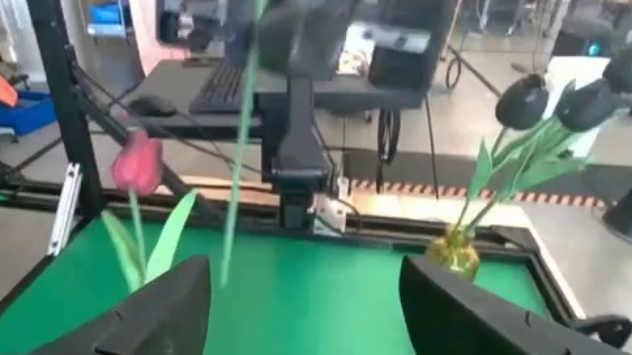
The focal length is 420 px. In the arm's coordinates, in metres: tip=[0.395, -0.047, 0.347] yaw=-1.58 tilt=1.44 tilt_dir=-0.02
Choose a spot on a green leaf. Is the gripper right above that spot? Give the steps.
Green leaf: pixel (547, 169)
Spot straight below the gripper: below the image
Gap right in the image ≈ 0.260 m
Gap up in the image ≈ 0.283 m
Image right, in the arm's axes = (cos(yaw), sin(yaw)) = (cos(-1.58), sin(-1.58)) = (-0.009, -1.000)
Image up, in the arm's axes = (-sin(yaw), cos(yaw)) = (1.000, -0.009)
Move = gap right × image right + gap up × image up = 0.260 × (-0.009, -1.000) + 0.283 × (1.000, -0.009) = (0.281, -0.263) m
Goal = tip + move = (0.395, -0.047) + (0.281, -0.263) = (0.676, -0.310) m
Distance to move = √(0.281² + (-0.263)²) = 0.385 m
Lined up (within 0.02 m)? 0.385 ≥ 0.02, so no
